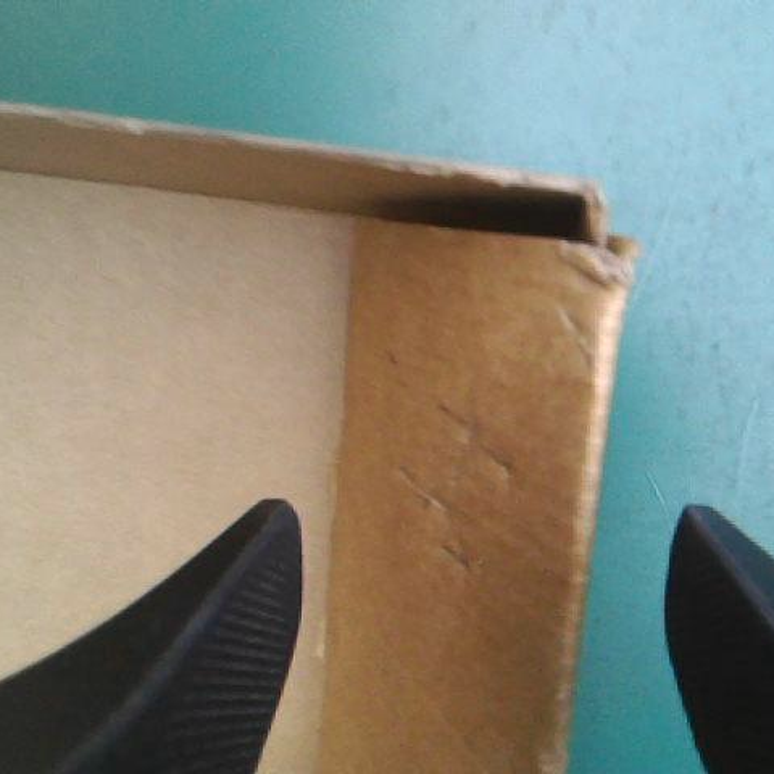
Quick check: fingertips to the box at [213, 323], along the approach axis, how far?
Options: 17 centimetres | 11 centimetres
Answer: 11 centimetres
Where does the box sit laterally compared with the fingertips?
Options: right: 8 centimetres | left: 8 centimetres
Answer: left: 8 centimetres
